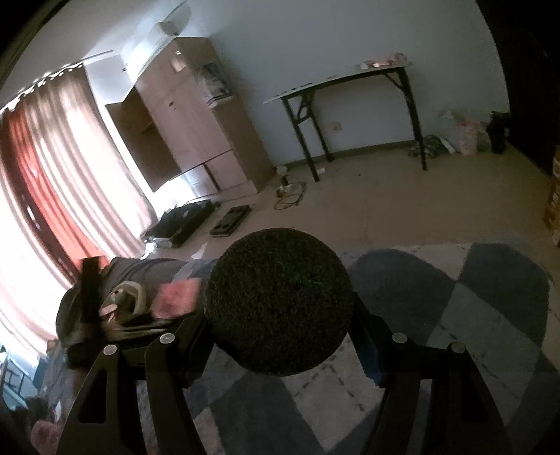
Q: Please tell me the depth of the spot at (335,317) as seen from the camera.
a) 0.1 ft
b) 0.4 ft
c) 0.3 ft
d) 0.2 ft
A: c)
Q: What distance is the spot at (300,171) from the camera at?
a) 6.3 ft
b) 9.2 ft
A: a)
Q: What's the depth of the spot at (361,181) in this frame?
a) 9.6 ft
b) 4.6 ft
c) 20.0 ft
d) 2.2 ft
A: b)
